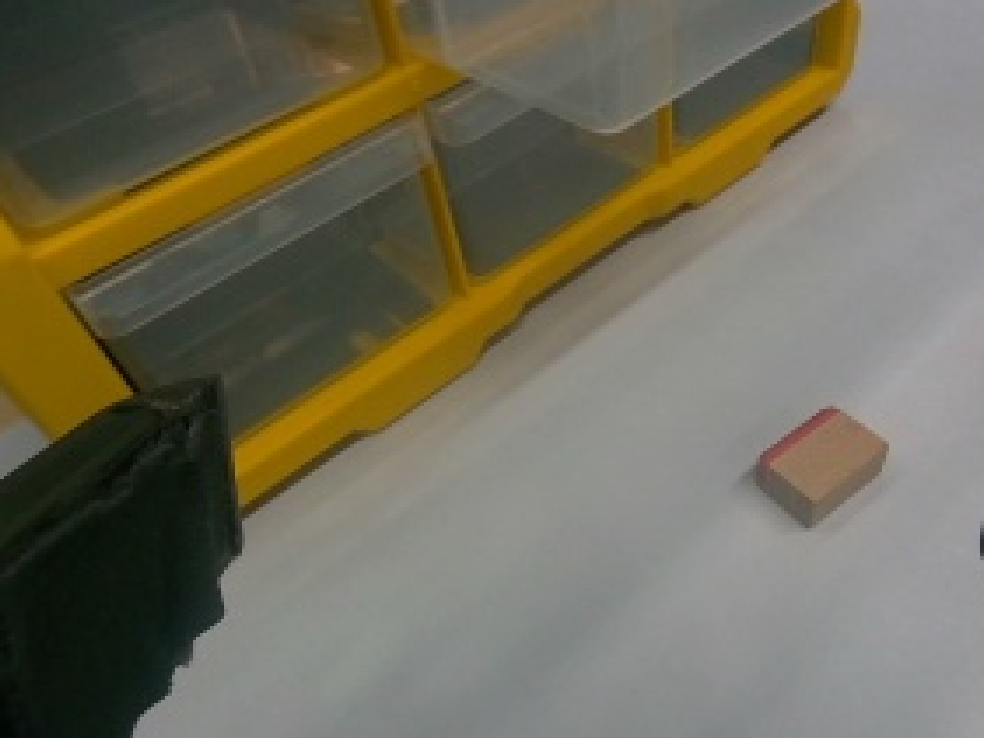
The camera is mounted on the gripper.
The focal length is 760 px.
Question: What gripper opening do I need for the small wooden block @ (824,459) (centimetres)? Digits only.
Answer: 2.6

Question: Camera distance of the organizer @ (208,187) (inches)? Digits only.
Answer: 8.4

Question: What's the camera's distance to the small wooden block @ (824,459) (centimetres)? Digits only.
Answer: 24.4

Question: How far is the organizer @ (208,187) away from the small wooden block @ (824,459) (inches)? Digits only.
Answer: 8.0

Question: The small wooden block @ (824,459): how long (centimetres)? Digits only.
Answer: 3.8

